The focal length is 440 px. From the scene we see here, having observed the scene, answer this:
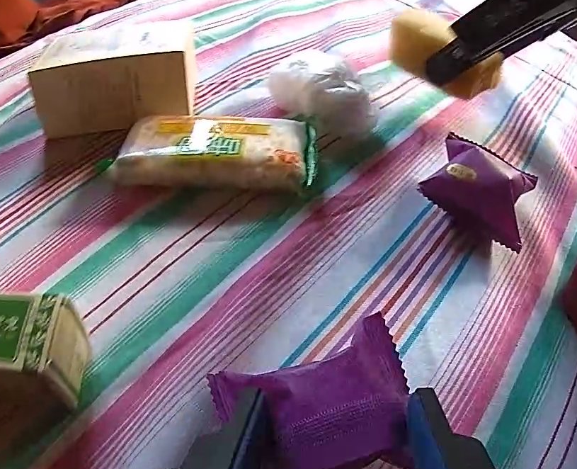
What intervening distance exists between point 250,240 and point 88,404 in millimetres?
103

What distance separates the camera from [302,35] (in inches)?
14.47

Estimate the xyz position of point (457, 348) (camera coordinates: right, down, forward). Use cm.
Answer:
(7.2, 4.8, 17.1)

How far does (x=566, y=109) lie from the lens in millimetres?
343

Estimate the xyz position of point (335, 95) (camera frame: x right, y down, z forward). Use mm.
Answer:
(26, -82, 245)

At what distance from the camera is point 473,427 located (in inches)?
5.80

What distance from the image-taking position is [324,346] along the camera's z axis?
0.169 m

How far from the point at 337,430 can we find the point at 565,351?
0.131 metres

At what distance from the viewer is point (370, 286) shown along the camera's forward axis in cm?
19.0

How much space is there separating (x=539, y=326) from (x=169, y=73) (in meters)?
0.237

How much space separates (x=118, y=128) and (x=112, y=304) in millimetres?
125

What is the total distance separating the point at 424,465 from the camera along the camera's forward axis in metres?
0.088

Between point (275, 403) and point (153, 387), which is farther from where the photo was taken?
point (153, 387)

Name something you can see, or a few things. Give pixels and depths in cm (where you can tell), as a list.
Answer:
- sponge (418, 36): 23.8 cm
- green-and-white box (2, 345): 12.7 cm
- green-edged cracker pack (212, 153): 21.5 cm
- beige carton (112, 79): 22.8 cm
- crumpled clear plastic bag (321, 90)
- striped tablecloth (176, 249): 19.9 cm

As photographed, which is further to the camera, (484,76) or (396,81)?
(396,81)

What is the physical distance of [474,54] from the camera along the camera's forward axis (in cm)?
19.2

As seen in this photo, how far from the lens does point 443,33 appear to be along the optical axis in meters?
0.231

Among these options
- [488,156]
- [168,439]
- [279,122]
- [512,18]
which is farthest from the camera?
[279,122]
